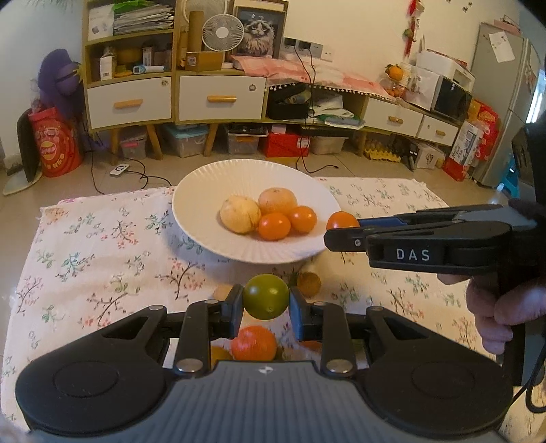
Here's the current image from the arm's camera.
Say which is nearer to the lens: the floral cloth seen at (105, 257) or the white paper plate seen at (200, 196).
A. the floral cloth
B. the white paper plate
A
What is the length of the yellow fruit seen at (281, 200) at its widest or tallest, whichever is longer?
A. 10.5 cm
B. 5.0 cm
B
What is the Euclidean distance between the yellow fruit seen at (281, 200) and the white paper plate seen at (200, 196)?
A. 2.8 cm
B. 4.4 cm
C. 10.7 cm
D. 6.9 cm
C
